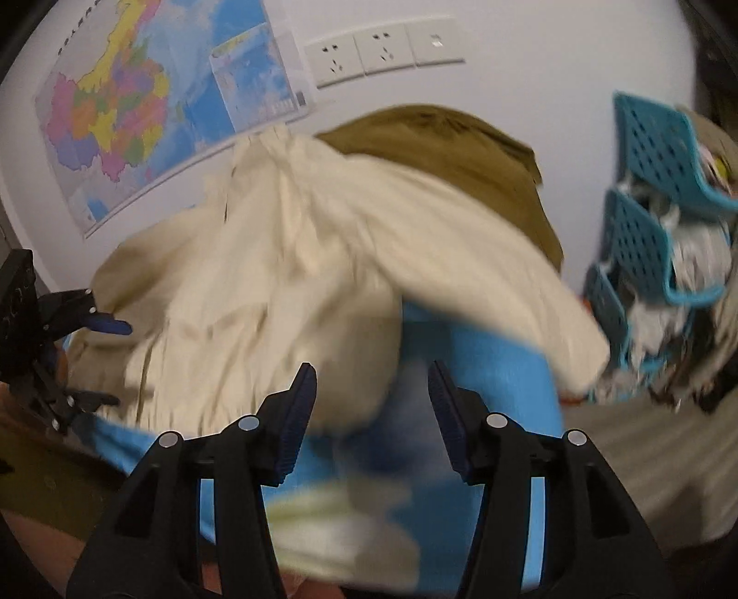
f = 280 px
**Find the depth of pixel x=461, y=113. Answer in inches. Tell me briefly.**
It's about 13.9 inches away.

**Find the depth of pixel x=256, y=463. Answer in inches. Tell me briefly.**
It's about 2.5 inches away.

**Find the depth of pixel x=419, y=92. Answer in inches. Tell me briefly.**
It's about 14.0 inches away.

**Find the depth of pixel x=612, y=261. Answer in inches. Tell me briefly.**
It's about 19.8 inches away.

